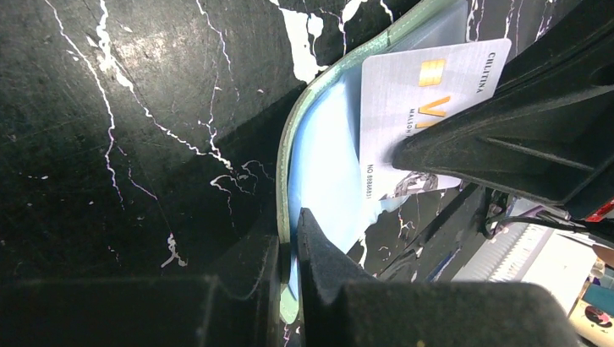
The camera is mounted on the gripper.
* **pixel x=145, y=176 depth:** 0.103 metres
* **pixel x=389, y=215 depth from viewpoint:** 0.236 metres
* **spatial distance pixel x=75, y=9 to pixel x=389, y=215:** 0.200 metres
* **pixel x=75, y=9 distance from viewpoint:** 0.076 metres
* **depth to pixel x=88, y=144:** 0.089 metres
